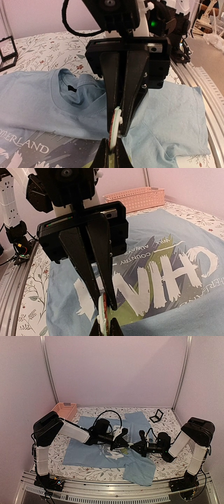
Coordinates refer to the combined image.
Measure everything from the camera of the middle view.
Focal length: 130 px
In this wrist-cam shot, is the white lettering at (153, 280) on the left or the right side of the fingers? Right
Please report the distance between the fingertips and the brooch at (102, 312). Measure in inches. 0.7 inches
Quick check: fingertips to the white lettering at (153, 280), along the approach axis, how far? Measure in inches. 4.5 inches
